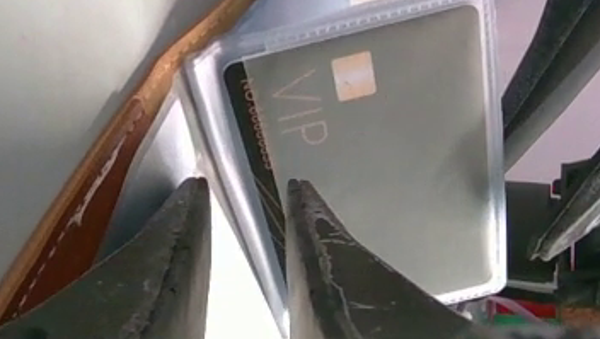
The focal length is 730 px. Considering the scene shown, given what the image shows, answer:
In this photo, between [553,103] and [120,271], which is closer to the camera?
[120,271]

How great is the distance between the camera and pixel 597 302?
431mm

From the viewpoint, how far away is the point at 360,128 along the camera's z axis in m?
0.160

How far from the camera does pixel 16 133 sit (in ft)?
0.343

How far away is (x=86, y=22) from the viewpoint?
118 millimetres

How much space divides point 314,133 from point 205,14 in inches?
1.38

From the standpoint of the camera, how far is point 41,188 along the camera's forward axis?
11.1 centimetres

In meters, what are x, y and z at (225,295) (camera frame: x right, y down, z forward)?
(-0.018, 0.030, 0.176)

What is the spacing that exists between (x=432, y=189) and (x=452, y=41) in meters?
0.037

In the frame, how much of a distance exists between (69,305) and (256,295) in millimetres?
115

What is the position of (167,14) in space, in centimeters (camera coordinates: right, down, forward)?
(-2.7, -3.1, 14.3)

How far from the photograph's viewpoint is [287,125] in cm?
15.7

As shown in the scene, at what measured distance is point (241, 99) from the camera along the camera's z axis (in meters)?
0.153

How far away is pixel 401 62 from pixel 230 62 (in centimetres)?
3.5

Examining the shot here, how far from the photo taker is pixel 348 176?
16.6 centimetres

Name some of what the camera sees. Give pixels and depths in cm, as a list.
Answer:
- grey card (396, 145): 16.3 cm
